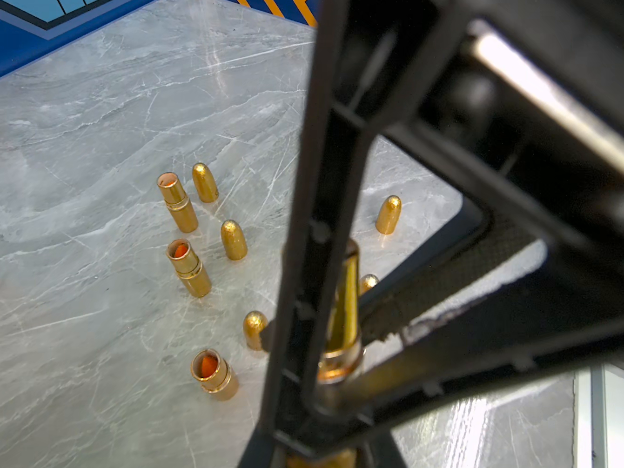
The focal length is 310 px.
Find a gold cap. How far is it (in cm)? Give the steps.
Position in the image: (203, 178)
Edge pixels: (197, 163), (211, 202)
Size in pixels = √((211 - 197)² + (202 - 163)²) = 41 px
Physical size ≈ 3.9 cm
Distance from the camera = focal length · physical size / size in pixels = 310 · 3.9 / 41 = 29.5 cm
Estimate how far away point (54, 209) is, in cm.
30.2
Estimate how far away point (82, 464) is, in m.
0.196
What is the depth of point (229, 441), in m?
0.205
